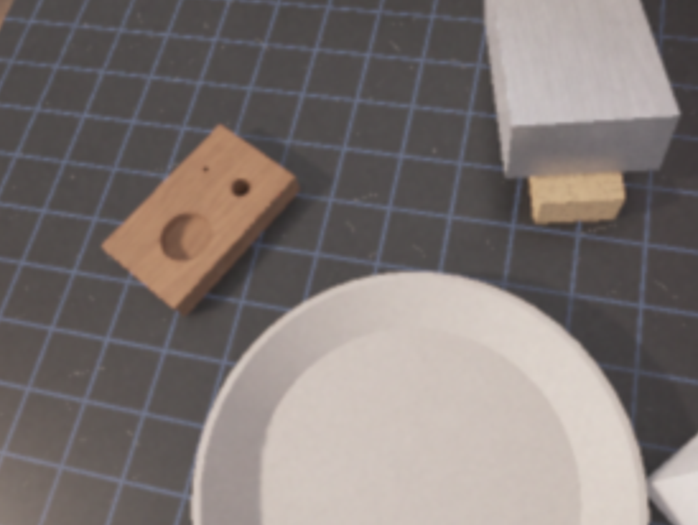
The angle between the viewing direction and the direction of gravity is 24 degrees.
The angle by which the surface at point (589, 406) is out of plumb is 49 degrees.
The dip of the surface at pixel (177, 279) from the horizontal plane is 1 degree.
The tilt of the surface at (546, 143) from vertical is 12 degrees.
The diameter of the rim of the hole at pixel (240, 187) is 14 millimetres.
